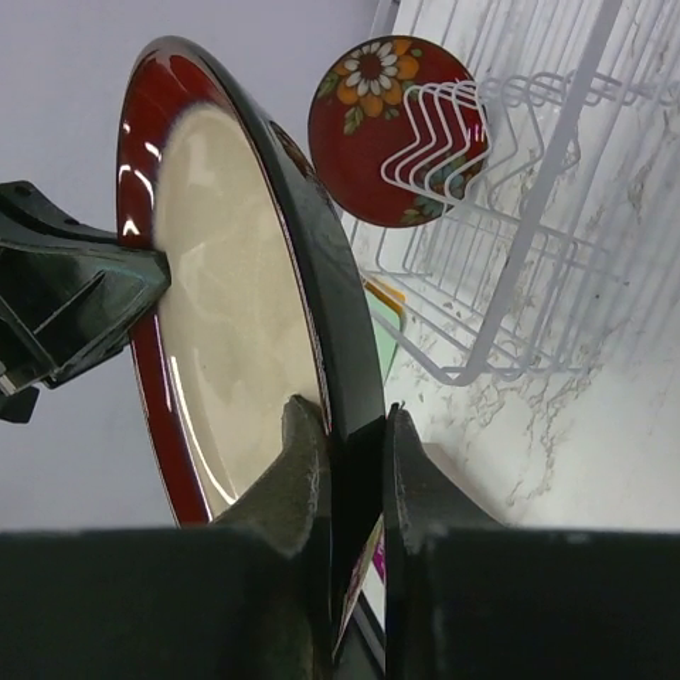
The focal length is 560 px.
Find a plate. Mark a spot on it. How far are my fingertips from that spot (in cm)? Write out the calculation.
Where the fingertips would meet: at (364, 418), depth ≈ 14.9 cm
Plate: at (366, 114), depth ≈ 48.5 cm
Forward = object depth - fingertip depth = 48.5 - 14.9 = 33.6 cm
Right of the fingertips ≈ -0.3 cm
Down from the fingertips ≈ -22.0 cm
Distance = sqrt(forward^2 + right^2 + down^2) = sqrt(33.6^2 + (-0.3)^2 + (-22.0)^2) = 40.2 cm
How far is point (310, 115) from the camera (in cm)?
47.3
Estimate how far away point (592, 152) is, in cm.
38.5
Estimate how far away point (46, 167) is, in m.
0.699
